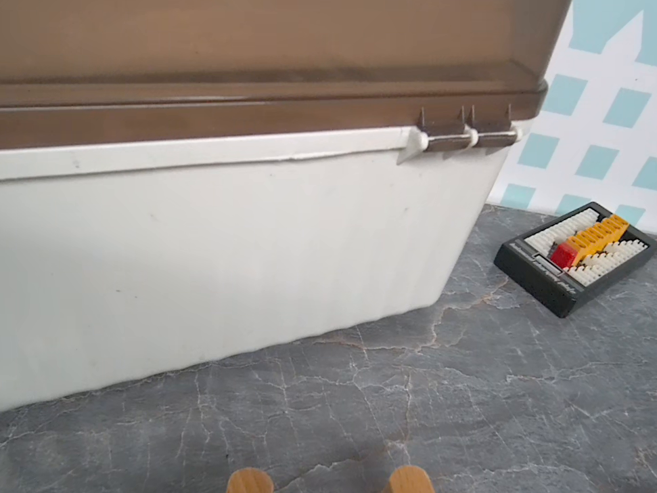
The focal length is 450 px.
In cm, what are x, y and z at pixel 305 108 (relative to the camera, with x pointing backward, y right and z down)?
(-17.0, -0.8, -4.6)

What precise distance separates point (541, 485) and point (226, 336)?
178 mm

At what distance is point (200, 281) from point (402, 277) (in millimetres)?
117

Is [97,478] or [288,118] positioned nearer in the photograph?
[288,118]

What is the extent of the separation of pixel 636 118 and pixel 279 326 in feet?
1.254

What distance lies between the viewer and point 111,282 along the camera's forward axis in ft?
0.589

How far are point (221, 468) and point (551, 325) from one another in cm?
24.1

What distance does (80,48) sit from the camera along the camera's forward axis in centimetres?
14.2

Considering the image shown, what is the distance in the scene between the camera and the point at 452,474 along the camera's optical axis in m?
0.221

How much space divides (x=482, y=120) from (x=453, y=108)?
0.016 metres

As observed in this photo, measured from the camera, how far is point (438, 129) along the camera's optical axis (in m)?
0.190

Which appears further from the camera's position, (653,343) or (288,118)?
(653,343)

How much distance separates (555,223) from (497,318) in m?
0.126

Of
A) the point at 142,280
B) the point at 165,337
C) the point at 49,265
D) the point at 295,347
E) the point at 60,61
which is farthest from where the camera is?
the point at 295,347

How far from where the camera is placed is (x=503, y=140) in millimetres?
202

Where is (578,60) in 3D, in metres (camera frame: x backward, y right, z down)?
(-0.401, 0.210, -0.144)

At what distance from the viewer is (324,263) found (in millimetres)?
224

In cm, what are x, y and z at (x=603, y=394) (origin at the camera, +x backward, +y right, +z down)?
(-27.6, 17.2, 8.7)

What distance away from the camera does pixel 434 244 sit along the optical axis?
0.252 metres

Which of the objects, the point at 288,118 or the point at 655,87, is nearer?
the point at 288,118

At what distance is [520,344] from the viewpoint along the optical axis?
11.75 inches

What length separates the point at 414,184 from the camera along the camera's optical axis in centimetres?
21.4

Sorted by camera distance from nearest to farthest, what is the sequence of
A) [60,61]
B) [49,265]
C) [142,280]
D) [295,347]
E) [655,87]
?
[60,61], [49,265], [142,280], [295,347], [655,87]
